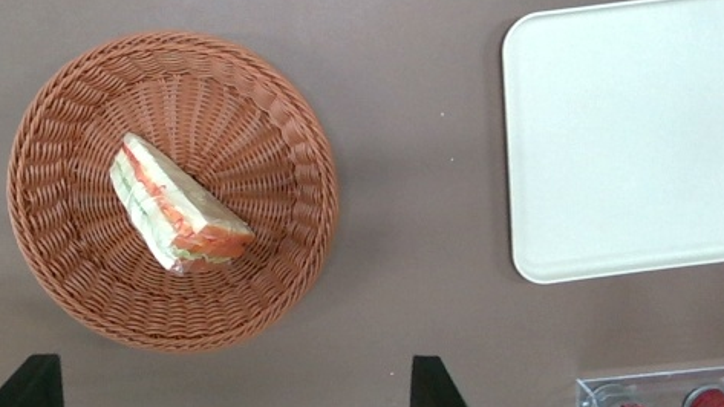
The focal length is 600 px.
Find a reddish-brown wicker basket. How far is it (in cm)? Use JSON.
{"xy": [195, 94], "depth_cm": 55.3}
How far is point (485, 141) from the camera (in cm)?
57.5
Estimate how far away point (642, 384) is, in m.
0.625
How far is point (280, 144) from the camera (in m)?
0.557
